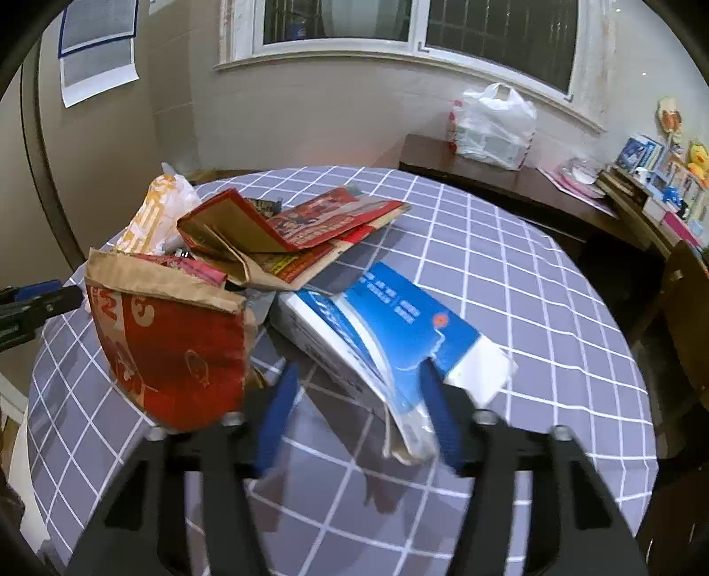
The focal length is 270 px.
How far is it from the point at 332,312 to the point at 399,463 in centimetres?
8.8

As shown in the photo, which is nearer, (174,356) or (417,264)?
(174,356)

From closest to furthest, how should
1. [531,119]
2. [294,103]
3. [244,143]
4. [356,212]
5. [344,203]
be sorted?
[356,212] < [344,203] < [531,119] < [294,103] < [244,143]

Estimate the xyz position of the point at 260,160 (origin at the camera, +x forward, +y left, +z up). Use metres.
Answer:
(1.070, 0.438, 0.621)

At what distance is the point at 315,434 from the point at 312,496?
0.032 m

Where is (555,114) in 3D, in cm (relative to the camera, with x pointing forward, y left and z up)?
(64.9, -75.1, 69.1)

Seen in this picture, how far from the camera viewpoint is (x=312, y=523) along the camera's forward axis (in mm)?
88

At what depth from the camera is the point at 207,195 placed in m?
0.291

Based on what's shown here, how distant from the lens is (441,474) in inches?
4.23

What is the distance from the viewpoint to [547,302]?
0.196 metres

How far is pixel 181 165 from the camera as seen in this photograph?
1.123 metres

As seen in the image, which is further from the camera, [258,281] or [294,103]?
[294,103]

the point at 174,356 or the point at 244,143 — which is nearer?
the point at 174,356

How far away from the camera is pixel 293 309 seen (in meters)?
0.133

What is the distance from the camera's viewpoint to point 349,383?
121mm

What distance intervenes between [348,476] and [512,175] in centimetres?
85.9

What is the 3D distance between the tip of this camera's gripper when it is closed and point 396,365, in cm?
1.9

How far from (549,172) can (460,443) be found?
1.173 m

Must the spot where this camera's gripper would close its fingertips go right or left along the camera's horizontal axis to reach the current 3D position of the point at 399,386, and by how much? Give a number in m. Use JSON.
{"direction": "right", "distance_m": 0.019}

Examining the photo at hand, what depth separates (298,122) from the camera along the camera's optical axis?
3.028 feet

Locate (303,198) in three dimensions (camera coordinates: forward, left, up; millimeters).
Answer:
(286, 59, 110)

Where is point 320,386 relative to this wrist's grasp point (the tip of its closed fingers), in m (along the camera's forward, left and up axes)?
(0.010, 0.021, -0.011)

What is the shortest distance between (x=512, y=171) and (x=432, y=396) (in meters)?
0.880

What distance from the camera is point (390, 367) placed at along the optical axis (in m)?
0.133

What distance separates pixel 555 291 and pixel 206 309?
0.886 feet

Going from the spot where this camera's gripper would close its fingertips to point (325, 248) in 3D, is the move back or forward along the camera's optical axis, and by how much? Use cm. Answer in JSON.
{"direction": "forward", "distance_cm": 3.9}

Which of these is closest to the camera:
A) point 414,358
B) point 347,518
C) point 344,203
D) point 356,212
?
point 347,518
